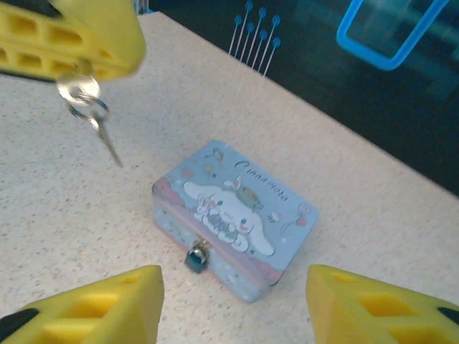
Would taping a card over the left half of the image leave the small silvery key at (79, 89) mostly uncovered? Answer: no
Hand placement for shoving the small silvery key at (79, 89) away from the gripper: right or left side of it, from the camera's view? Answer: right
